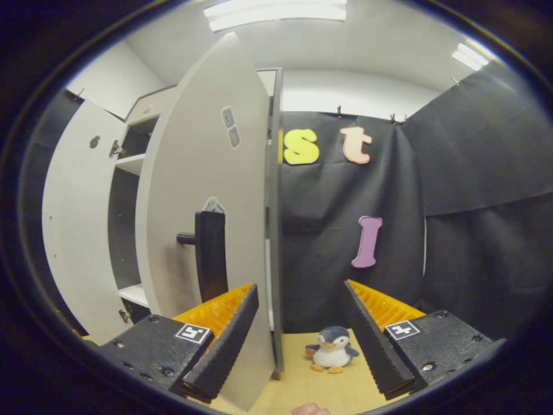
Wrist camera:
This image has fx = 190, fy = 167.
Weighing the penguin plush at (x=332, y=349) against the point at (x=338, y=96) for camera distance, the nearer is the penguin plush at (x=332, y=349).
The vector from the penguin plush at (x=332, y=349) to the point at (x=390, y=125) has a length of 54 inches.
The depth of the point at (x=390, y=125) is 36 inches.
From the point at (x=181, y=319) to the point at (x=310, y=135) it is 43 inches.
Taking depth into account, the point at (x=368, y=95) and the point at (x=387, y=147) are 22 inches apart.
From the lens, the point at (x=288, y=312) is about 33 inches away.
